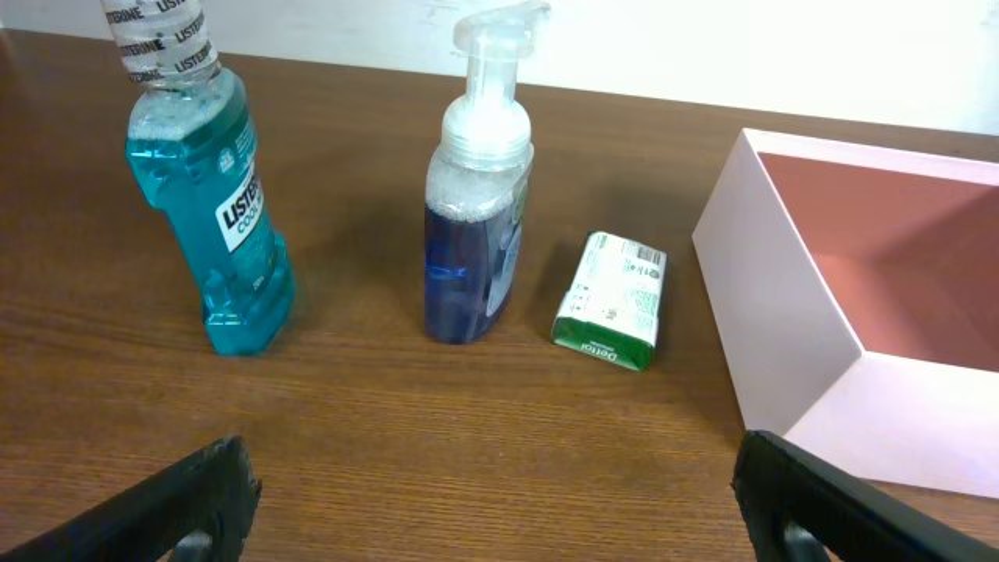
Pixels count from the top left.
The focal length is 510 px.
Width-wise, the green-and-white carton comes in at 0.055 m.
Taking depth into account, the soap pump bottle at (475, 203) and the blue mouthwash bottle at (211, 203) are 0.114 m apart.
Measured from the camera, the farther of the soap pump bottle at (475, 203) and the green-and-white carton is the green-and-white carton.
